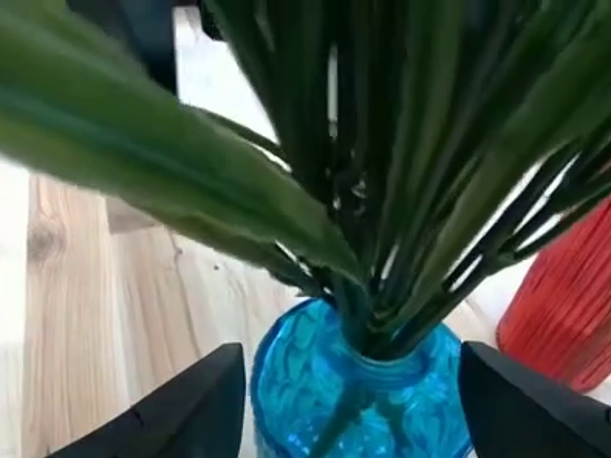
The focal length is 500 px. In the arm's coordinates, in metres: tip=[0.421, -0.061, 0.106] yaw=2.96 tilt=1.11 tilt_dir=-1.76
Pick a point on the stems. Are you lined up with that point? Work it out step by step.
Stems: pixel (416, 186)
Spot straight below the gripper: (355, 367)
Offset right in the image ≈ 0.004 m
Offset up in the image ≈ -0.001 m
Image right, in the arm's axes = (cos(yaw), sin(yaw)) = (cos(2.96), sin(2.96)) = (-0.984, 0.181)
Image up, in the arm's axes = (-sin(yaw), cos(yaw)) = (-0.181, -0.984)
Move = offset right * image right + offset up * image up = 0.004 * (-0.984, 0.181) + (-0.001) * (-0.181, -0.984) = (-0.004, 0.002) m
Target = tip + move = (0.421, -0.061) + (-0.004, 0.002) = (0.417, -0.059) m
Length of the move = sqrt((-0.004)^2 + 0.002^2) = 0.004 m
Lined up (within 0.02 m)? 0.004 < 0.02, so yes
